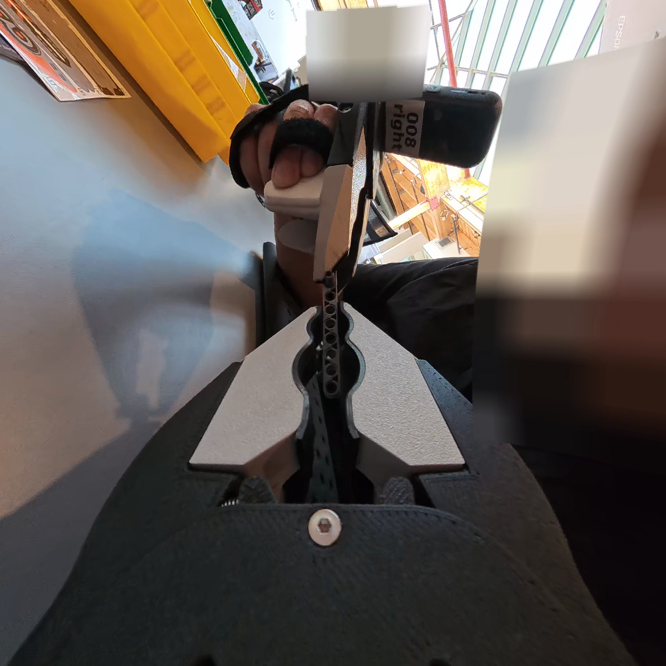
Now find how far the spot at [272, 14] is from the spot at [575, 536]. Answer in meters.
4.108 meters.

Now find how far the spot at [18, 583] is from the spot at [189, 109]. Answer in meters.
0.455 meters.

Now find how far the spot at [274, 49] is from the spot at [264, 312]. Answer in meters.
3.825 meters.

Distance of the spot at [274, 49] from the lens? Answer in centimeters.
284.4 centimeters.

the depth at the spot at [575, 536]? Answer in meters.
0.222 meters.

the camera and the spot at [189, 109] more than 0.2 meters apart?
Yep.

